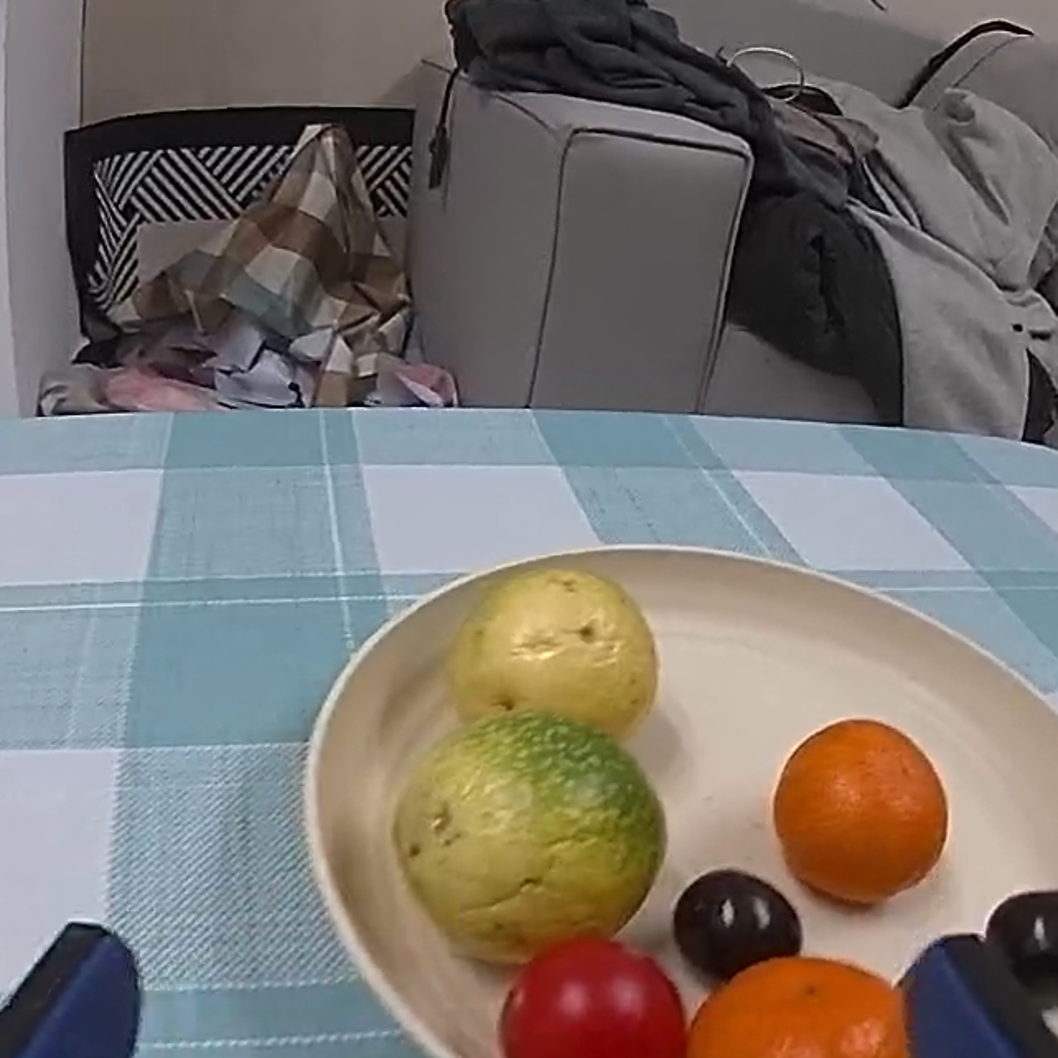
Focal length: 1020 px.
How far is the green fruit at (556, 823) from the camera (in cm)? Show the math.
Actual size ≈ 4.7 cm
Edge pixels: (402, 870), (655, 794)
Size in the image = √((655 − 402)² + (870 − 794)²) = 264 px
Depth = focal length × actual size / size in the image = 1020 × 4.7 / 264 = 18.2 cm
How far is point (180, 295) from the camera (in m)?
1.372
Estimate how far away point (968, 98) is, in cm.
111.2
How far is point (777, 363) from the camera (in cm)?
95.0
